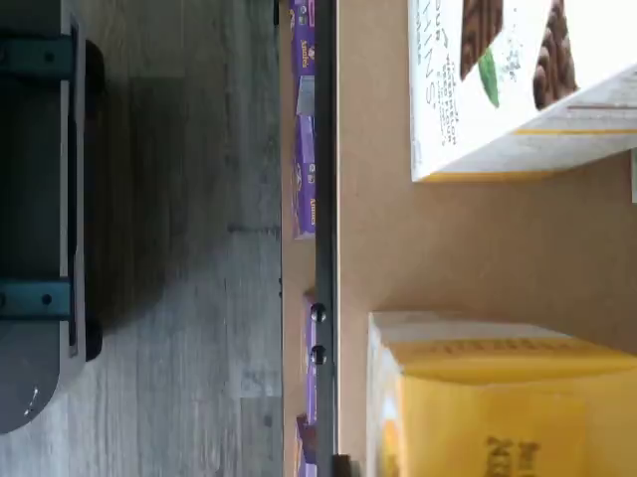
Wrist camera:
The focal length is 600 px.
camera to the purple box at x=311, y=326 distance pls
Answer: 27.4 in.
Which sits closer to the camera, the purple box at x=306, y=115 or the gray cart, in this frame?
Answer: The gray cart.
